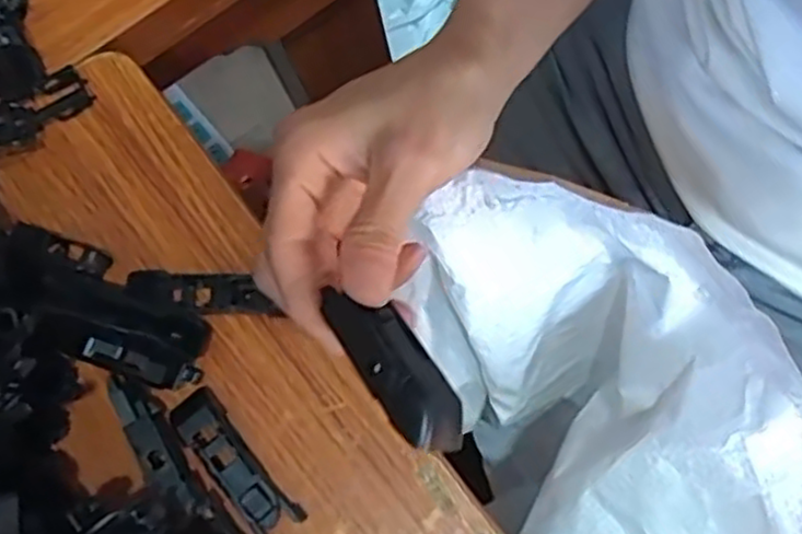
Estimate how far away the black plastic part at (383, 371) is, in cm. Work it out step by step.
Edges: (332, 288), (445, 454)
Real size: about 6.2 cm
Size in the image = sqrt((445 - 332)^2 + (454 - 288)^2) = 201 px
Focal length: about 760 px
Depth = focal length * real size / size in the image = 760 * 6.2 / 201 = 23.4 cm
